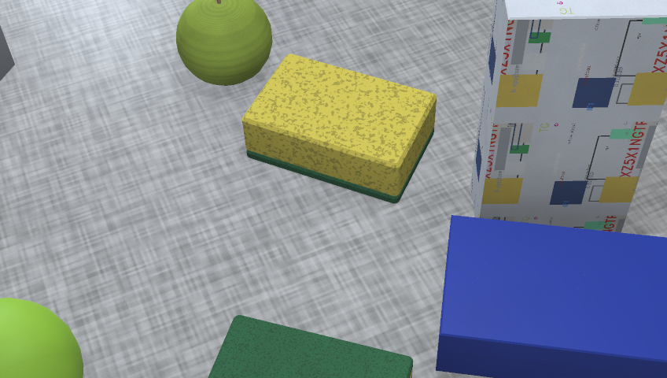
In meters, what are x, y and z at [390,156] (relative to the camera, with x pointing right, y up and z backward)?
(0.033, 0.019, -0.535)

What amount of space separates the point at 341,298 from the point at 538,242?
0.110 meters

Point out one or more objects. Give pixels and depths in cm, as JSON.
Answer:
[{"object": "sponge", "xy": [340, 127], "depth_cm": 55.2}]

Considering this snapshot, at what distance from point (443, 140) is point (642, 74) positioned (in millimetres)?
167

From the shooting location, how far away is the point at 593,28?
0.423 meters

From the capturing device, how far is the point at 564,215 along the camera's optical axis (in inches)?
20.63

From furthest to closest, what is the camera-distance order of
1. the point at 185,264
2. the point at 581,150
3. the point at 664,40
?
the point at 185,264, the point at 581,150, the point at 664,40

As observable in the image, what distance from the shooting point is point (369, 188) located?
1.828ft

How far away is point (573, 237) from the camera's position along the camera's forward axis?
492 mm

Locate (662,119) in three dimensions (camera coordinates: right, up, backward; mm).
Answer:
(210, 44, -597)

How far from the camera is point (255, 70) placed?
1.993 ft

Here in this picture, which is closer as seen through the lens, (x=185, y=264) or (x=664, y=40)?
(x=664, y=40)

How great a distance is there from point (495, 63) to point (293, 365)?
0.177m

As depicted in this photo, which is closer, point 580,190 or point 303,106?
point 580,190

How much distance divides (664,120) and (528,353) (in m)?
0.219

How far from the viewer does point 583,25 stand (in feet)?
1.383

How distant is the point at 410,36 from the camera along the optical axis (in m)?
0.656

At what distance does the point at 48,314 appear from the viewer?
0.447 m
